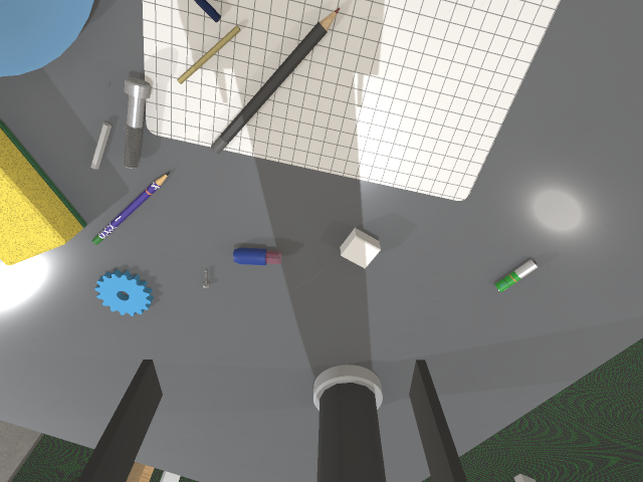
Could you figure out which of pixel (513, 216) and the pencil at (274, 81) is farther away?
=> Pixel (513, 216).
Is the block at (360, 248) nearer to the camera than the bolt at (135, 118), or the other way round?
=> The bolt.
Please tell me the depth of pixel (539, 163) as seen from the camera. (Unit: centimeters)
=> 32.0 cm.
Estimate the camera's range to pixel (419, 59). (Unit: centimeters)
=> 27.9 cm.
Range to the plug at (256, 256) (centimeters)?
=> 36.0 cm.
What's the camera's distance to pixel (297, 162) (centimeters)?
=> 32.3 cm.
Tell me the distance from the viewpoint to pixel (150, 86). (Unit: centimeters)
=> 28.4 cm.
Which has the larger depth value, pixel (190, 157) or pixel (20, 307)?
=> Pixel (20, 307).
